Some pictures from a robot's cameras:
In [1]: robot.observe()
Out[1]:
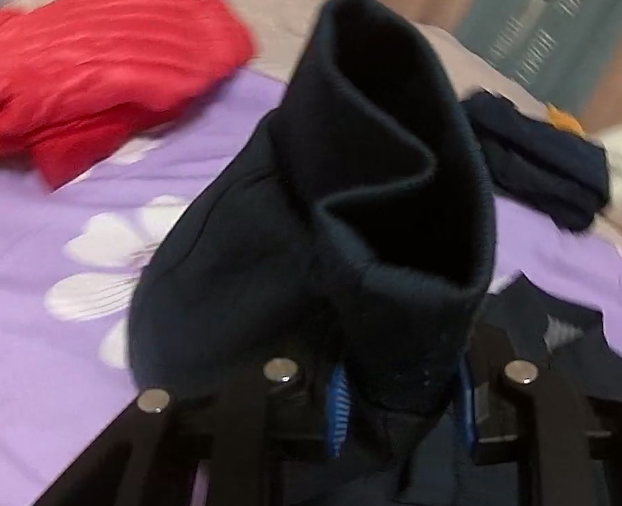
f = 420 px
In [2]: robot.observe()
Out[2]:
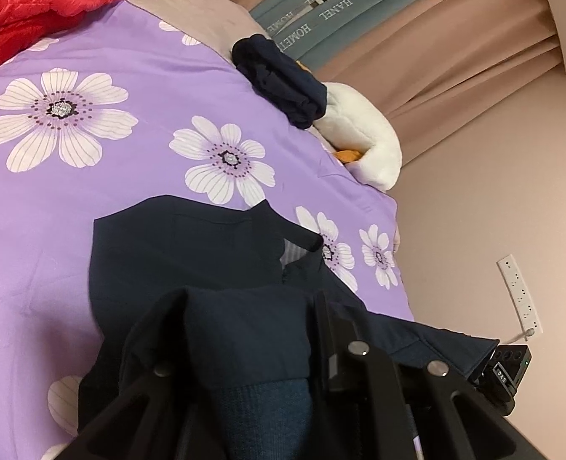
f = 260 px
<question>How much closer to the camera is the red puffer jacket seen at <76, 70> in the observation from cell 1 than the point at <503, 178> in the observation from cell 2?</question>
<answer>59.9 cm</answer>
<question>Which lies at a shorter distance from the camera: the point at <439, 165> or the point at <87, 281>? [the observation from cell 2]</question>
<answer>the point at <87, 281></answer>
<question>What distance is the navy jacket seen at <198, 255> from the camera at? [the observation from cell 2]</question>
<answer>31.3 cm</answer>
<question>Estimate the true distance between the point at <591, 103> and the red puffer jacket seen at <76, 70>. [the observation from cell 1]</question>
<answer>138.3 cm</answer>
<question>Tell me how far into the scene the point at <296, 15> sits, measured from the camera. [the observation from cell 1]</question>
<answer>96.6 cm</answer>
